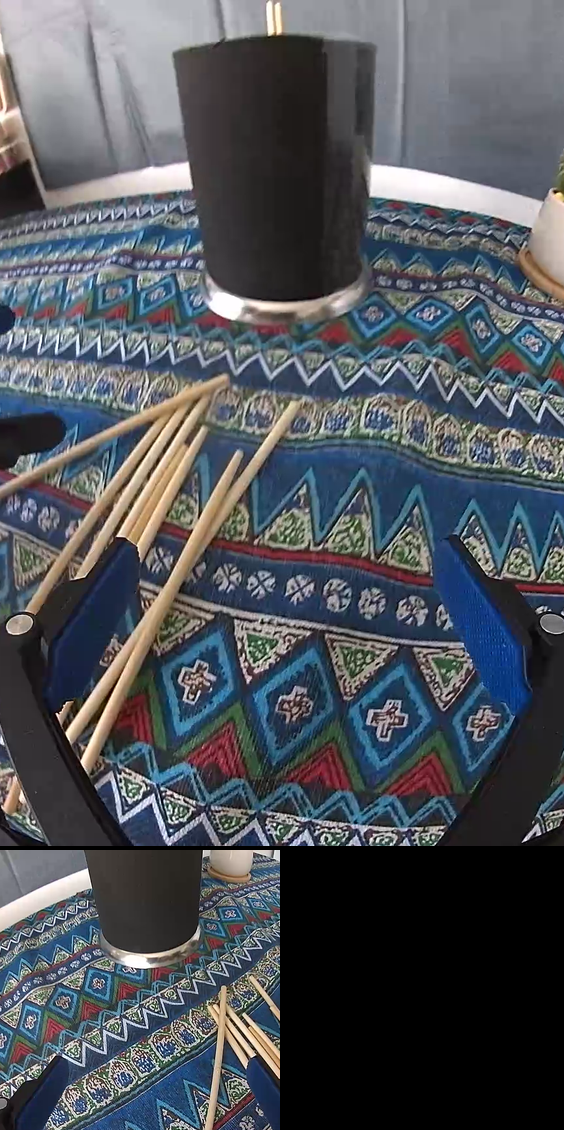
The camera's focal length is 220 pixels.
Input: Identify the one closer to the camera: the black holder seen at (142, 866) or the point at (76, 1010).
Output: The black holder seen at (142, 866) is closest.
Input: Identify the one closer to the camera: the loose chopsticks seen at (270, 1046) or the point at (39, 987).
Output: The loose chopsticks seen at (270, 1046) is closest.
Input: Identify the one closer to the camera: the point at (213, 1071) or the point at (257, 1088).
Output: The point at (257, 1088) is closest.
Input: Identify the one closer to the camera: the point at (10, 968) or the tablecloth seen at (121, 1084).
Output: The tablecloth seen at (121, 1084) is closest.
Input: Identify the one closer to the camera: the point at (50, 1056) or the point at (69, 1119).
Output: The point at (69, 1119) is closest.
